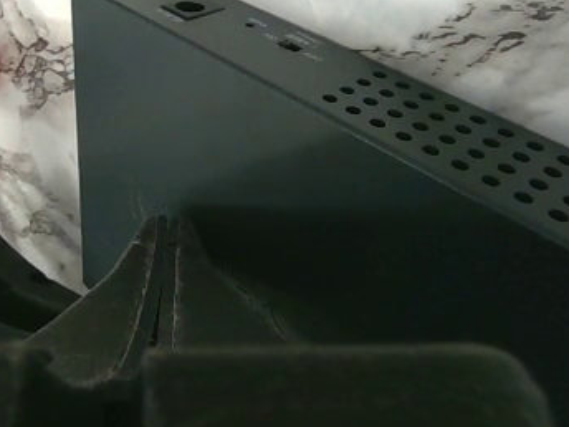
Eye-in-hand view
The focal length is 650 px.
Q: So is point (568, 211) further from the camera than 5 centimeters, would you say? Yes or no?
A: yes
Q: what is distance of point (267, 298) to the camera
Give it in centimeters. Digits only.
A: 14.0
Q: Which one is farther, camera-wise: point (55, 70) or point (540, 311)?
A: point (55, 70)
Q: Give me the range from the camera to point (364, 424). Give it in centimeters. Digits only.
A: 3.3
Q: Estimate depth: point (533, 119). Give it in centimeters. Digits only.
A: 11.3
Q: Estimate how far point (55, 70) lies from point (364, 424) in the physical scene. Give it in centimeters. Digits only.
A: 20.6
Q: the depth at point (492, 144) in centimeters? Digits only.
A: 10.9
